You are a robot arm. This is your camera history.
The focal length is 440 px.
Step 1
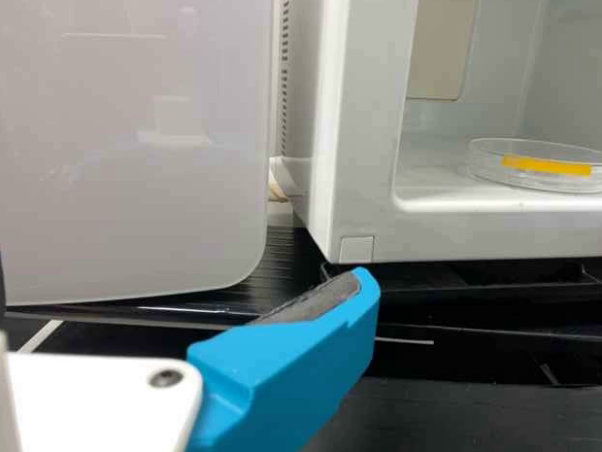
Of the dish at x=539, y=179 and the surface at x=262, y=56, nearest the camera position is the surface at x=262, y=56.
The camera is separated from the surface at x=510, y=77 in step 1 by 0.492 m.
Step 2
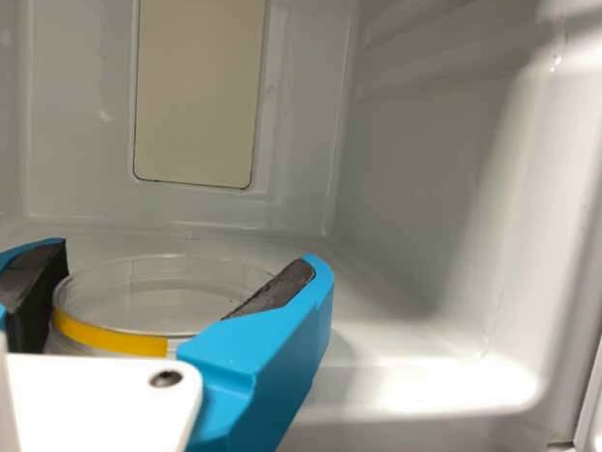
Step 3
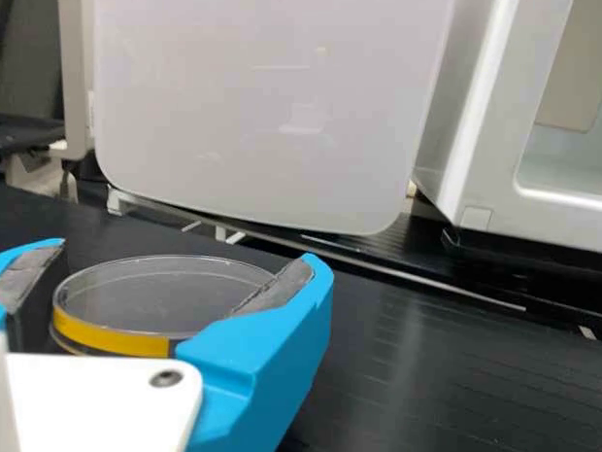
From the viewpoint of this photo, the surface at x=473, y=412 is 0.193 m away.
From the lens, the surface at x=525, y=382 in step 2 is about 0.129 m away.
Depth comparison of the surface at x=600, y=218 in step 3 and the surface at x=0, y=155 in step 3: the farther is the surface at x=0, y=155 in step 3.
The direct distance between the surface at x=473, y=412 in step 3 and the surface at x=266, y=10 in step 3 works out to 0.295 m.
